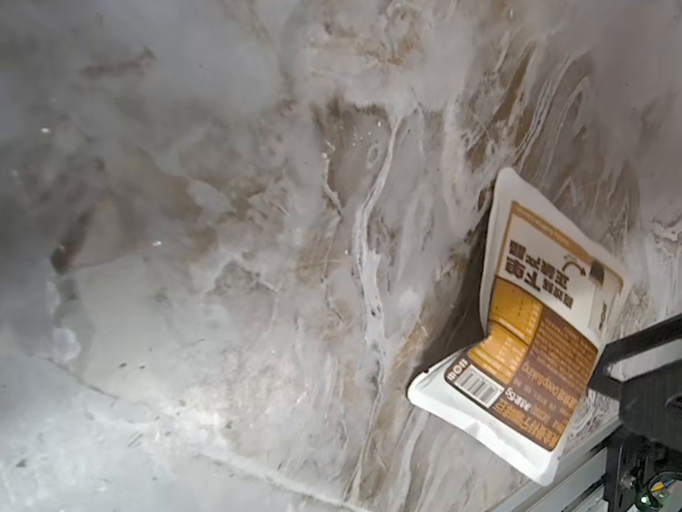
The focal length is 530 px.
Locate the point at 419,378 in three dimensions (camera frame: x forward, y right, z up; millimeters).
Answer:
(227, 35, -51)

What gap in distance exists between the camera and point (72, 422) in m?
0.150

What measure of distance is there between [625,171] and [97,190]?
0.299 metres

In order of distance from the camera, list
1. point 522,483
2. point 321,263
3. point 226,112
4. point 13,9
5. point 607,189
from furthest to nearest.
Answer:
point 607,189 > point 522,483 > point 321,263 > point 226,112 > point 13,9

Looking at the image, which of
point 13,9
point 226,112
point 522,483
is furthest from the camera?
point 522,483

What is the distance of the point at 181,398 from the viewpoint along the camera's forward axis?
0.548 ft

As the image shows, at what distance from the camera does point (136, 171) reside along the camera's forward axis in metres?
0.157

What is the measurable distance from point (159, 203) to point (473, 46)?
144mm

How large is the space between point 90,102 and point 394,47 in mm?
105

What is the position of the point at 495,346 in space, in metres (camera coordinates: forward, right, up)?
(0.235, 0.071, -0.040)

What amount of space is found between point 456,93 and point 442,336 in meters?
0.096

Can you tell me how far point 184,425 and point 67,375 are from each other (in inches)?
1.41

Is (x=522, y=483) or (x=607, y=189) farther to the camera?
(x=607, y=189)

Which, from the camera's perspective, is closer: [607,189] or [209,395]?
[209,395]

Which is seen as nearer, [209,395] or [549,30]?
[209,395]

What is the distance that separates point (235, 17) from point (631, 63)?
0.252 m

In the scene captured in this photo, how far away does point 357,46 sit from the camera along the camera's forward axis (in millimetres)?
197

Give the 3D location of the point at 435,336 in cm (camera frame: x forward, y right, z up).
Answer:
(23.3, 4.3, -3.5)

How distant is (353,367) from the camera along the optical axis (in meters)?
0.206

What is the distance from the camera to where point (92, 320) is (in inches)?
5.97

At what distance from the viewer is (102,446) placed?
0.506 feet

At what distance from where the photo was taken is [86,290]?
0.151m

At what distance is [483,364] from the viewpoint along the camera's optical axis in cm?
23.1
